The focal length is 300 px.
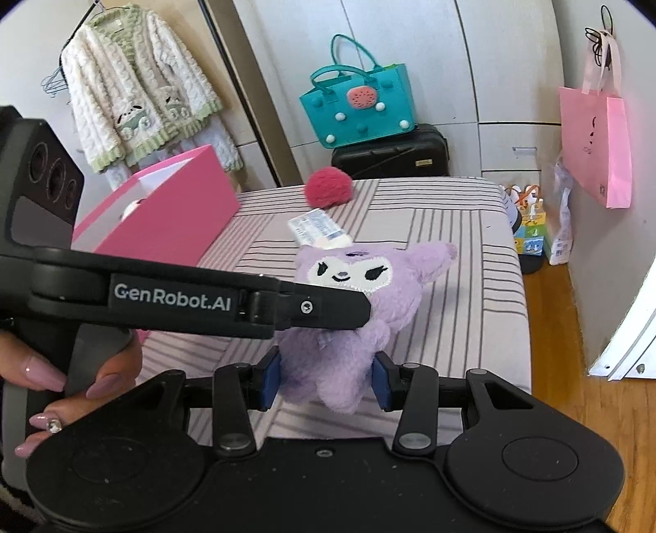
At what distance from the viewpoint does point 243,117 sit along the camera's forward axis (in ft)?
3.72

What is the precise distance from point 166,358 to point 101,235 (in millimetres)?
295

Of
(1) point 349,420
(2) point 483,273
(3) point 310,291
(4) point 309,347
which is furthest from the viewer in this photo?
(2) point 483,273

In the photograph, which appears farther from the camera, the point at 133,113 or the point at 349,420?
the point at 133,113

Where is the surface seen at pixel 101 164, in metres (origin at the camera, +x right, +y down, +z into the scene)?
(-0.725, -0.393, 0.743)

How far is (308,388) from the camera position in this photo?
0.14m

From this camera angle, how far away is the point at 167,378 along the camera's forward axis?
0.275 feet

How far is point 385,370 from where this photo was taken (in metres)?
0.11

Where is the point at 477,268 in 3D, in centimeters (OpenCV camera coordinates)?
(12.7, -1.3, 23.0)

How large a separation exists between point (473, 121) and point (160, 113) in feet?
3.61

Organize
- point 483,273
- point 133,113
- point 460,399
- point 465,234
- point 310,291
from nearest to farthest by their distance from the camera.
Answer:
point 460,399 < point 310,291 < point 483,273 < point 465,234 < point 133,113

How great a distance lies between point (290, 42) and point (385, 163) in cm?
54.2

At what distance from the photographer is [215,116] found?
109.3cm

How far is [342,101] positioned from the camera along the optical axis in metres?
0.75

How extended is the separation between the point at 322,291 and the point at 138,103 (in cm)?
110.5

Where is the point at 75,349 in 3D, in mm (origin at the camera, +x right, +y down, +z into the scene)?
(-99, 26, 90)

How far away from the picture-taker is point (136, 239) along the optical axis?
0.27 m

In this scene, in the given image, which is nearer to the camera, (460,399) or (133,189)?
(460,399)

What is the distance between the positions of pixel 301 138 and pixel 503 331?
1.06 m

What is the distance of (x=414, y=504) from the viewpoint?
0.04 meters

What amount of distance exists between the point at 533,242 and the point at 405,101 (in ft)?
2.26

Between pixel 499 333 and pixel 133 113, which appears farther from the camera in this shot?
pixel 133 113

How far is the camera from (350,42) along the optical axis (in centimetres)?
74.4
